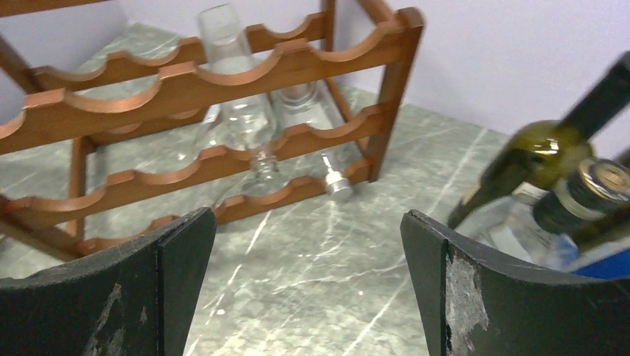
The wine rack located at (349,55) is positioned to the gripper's right.
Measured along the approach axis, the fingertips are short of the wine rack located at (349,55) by 19.3 centimeters.
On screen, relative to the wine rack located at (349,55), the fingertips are lower.
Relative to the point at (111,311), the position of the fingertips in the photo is higher.
